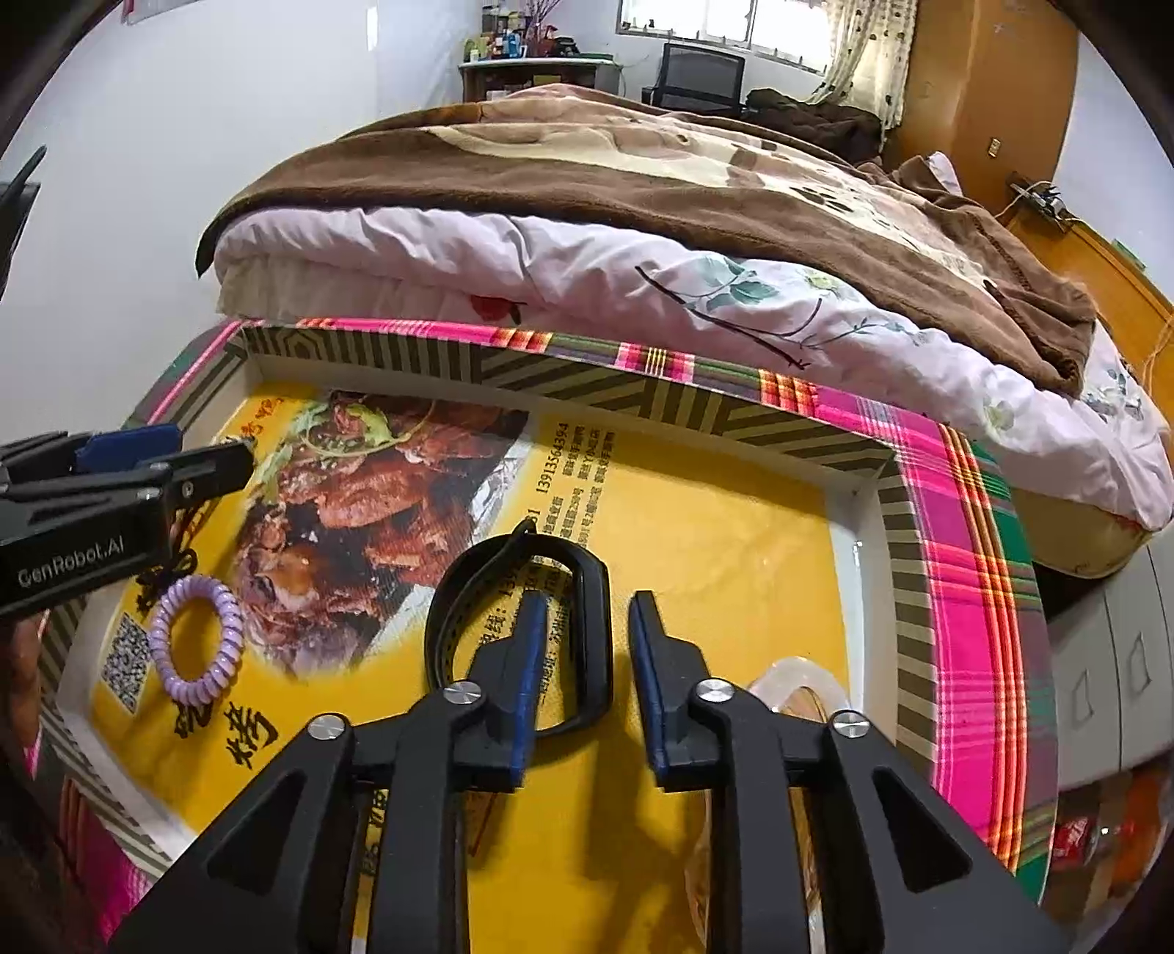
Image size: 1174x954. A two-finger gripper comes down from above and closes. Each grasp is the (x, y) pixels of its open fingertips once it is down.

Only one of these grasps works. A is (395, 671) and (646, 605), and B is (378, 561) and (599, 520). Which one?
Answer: A

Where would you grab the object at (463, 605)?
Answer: [[398, 658], [643, 607]]

